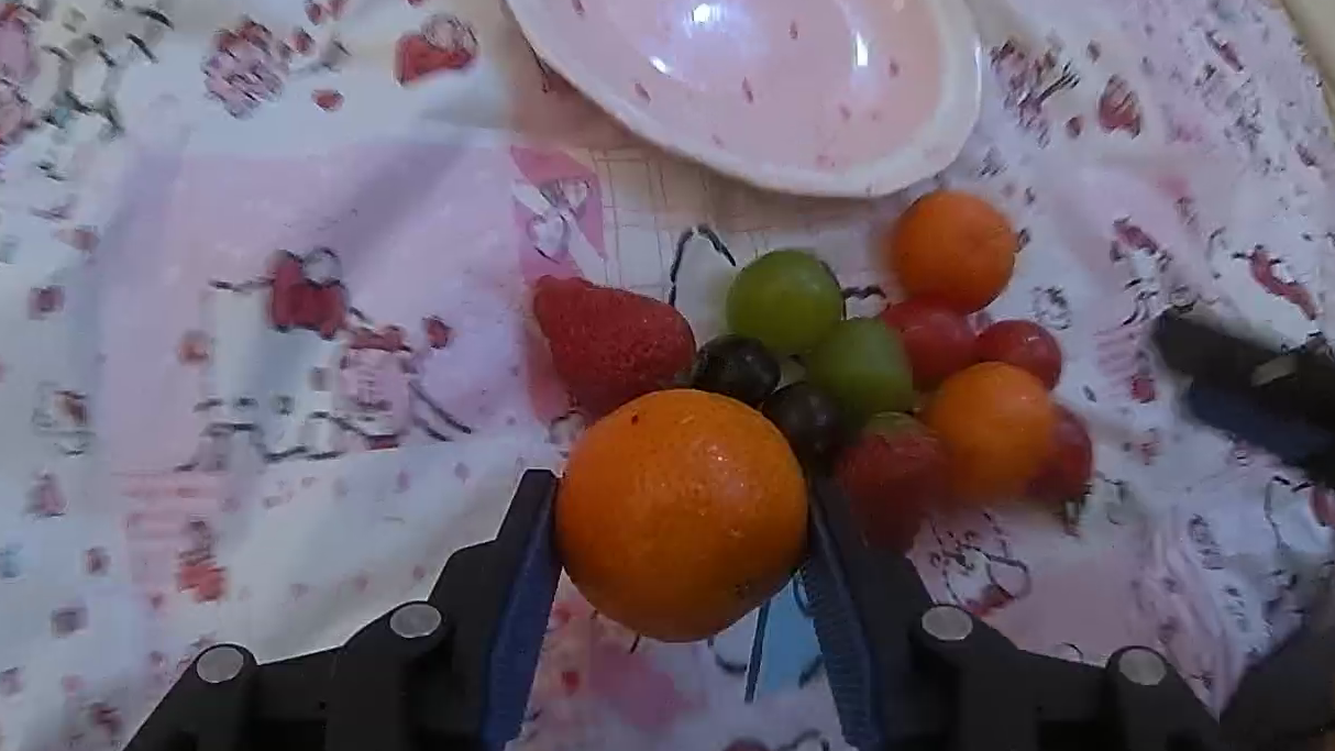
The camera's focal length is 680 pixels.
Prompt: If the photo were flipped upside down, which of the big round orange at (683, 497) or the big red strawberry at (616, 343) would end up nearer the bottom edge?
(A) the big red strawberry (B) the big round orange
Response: (A) the big red strawberry

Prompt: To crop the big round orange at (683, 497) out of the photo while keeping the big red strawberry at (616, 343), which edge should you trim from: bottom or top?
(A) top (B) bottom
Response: (B) bottom

